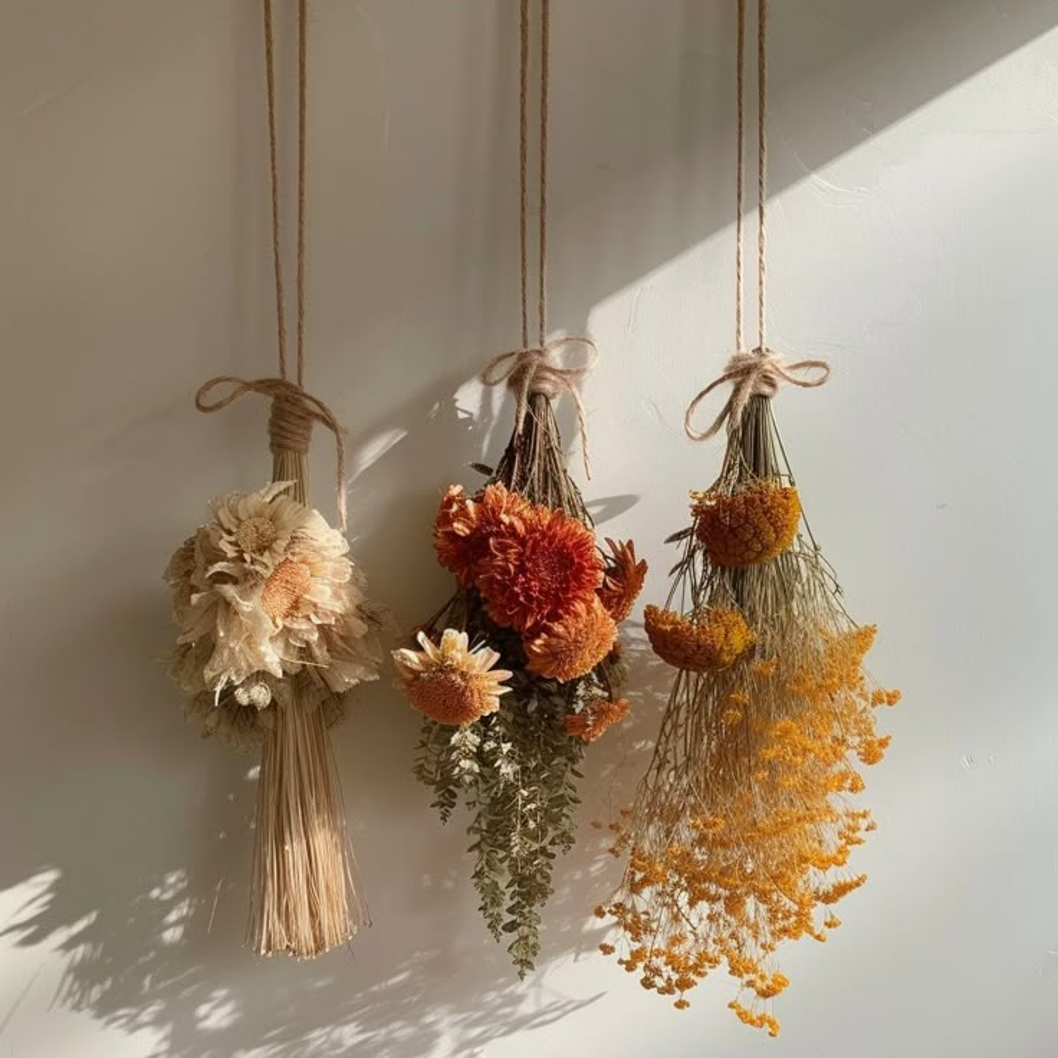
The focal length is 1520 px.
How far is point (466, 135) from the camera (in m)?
0.97
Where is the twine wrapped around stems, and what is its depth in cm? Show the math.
Location: (752, 384)
Endpoints: (683, 421), (824, 360)
Size in pixels = sqrt((824 - 683)^2 + (421 - 360)^2) = 154 px
Actual size: about 9.7 cm
Depth = focal length * actual size / size in pixels = 1520 * 9.7 / 154 = 95.7 cm
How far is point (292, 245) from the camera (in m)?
0.97
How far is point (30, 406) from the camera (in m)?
0.95
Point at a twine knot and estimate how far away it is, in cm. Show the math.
Location: (283, 419)
Endpoints: (217, 375), (344, 460)
Size in pixels = sqrt((344 - 217)^2 + (460 - 375)^2) = 153 px
Actual size: about 9.5 cm
Depth = focal length * actual size / size in pixels = 1520 * 9.5 / 153 = 94.4 cm
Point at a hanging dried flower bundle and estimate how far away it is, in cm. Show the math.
Location: (519, 667)
Endpoints: (515, 965), (536, 391)
Size in pixels = sqrt((536 - 515)^2 + (965 - 391)^2) = 574 px
Actual size: about 35.3 cm
Depth = focal length * actual size / size in pixels = 1520 * 35.3 / 574 = 93.5 cm
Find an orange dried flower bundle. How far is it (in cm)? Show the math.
Location: (748, 745)
Endpoints: (735, 1012), (769, 404)
Size in pixels = sqrt((769 - 735)^2 + (1012 - 404)^2) = 609 px
Actual size: about 37.8 cm
Depth = focal length * actual size / size in pixels = 1520 * 37.8 / 609 = 94.3 cm
